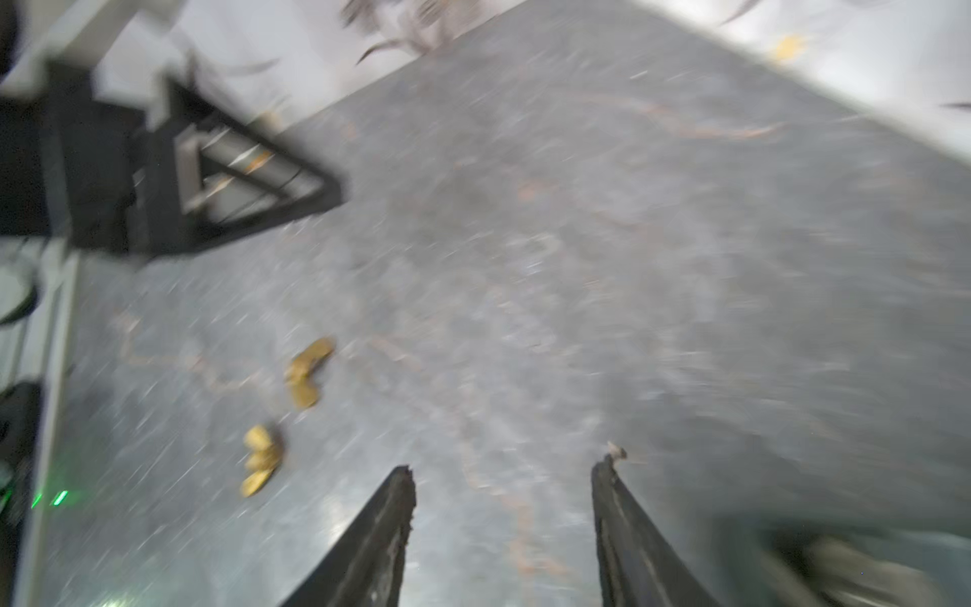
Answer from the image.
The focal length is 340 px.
Robot self-check: advance 8 inches in gripper direction; still short of the brass wing nut at column 305, row 393? True or false?
False.

Should the TCP slide left or right to align with the brass wing nut at column 305, row 393? Reply in plain English.
It's left for the brass wing nut at column 305, row 393.

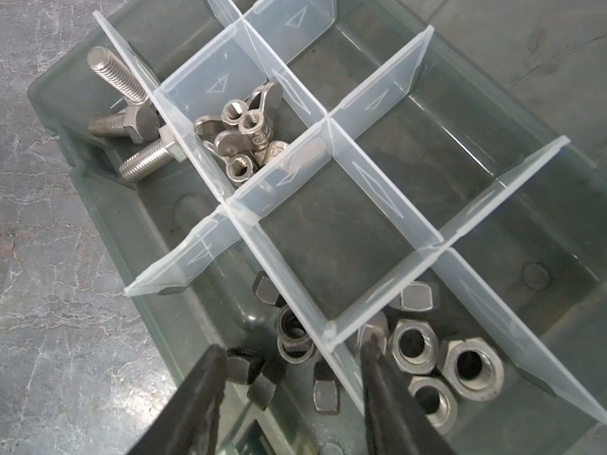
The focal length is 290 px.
Robot self-check: advance 0.8 inches in gripper direction; still short of the silver nut at column 469, row 363? True or false?
True.

Should the TCP slide left or right to align with the black nut at column 263, row 388? Reply in plain English.
It's left for the black nut at column 263, row 388.

